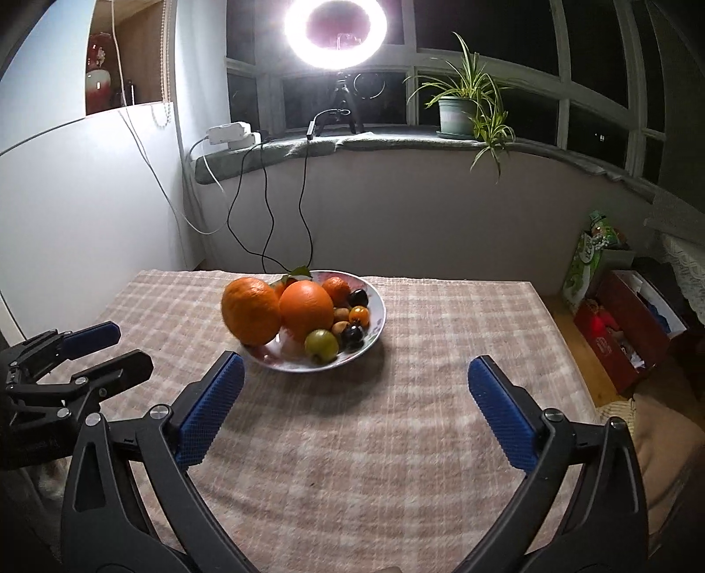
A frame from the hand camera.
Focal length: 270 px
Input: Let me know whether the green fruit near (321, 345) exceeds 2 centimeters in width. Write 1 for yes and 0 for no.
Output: 1
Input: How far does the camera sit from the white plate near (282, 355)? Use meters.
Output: 0.284 meters
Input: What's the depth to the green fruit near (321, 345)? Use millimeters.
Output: 255 millimeters
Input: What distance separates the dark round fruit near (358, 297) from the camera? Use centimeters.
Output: 32.4 centimeters
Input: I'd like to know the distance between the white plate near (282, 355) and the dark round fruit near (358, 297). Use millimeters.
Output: 111 millimeters
